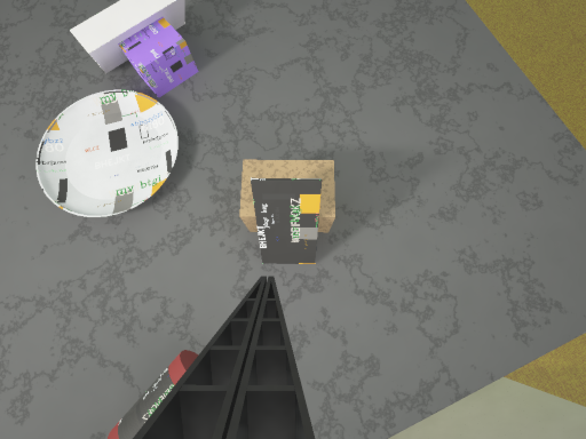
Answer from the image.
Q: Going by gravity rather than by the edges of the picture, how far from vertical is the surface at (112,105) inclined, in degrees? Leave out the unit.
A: 68
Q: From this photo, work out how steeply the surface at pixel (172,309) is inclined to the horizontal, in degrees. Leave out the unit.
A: 0
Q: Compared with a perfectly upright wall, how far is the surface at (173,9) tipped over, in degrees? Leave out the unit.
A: 31
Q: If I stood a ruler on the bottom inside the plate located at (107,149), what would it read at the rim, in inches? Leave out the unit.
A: 0.5
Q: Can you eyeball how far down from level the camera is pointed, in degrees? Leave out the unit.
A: 75
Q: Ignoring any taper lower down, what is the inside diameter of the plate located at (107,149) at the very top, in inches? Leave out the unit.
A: 7.0
